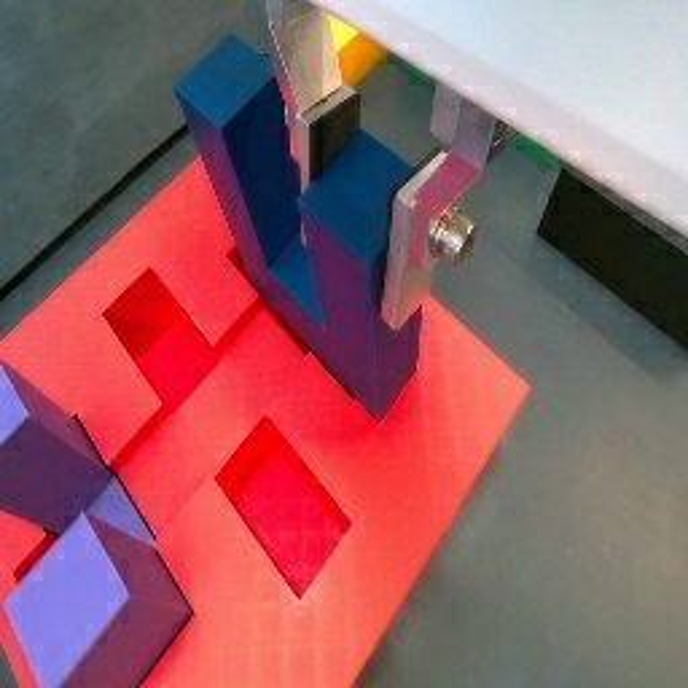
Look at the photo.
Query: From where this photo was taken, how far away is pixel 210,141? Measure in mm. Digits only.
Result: 163
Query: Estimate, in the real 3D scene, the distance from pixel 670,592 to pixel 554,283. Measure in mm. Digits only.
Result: 152
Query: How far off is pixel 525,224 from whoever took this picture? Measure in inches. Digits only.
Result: 12.4
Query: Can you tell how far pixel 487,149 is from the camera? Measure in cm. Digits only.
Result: 9.7
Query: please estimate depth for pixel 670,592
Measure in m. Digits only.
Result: 0.220
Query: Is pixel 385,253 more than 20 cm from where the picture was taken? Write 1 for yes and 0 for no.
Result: 0
